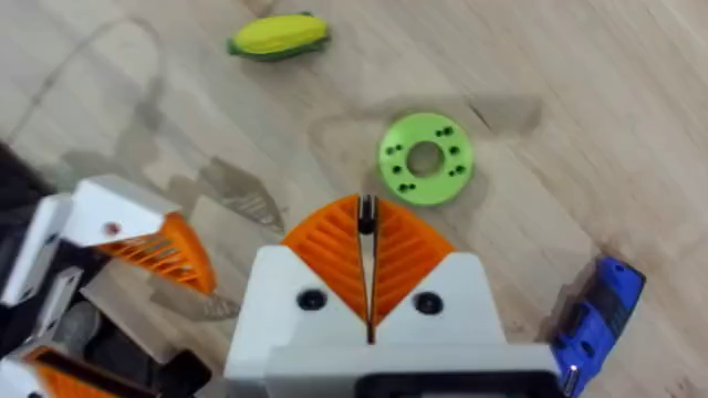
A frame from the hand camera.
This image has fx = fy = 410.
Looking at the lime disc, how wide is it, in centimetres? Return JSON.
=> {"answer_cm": 8.8}
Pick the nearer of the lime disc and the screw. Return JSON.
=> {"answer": "screw"}
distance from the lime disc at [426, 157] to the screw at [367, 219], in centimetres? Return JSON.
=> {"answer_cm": 23.7}
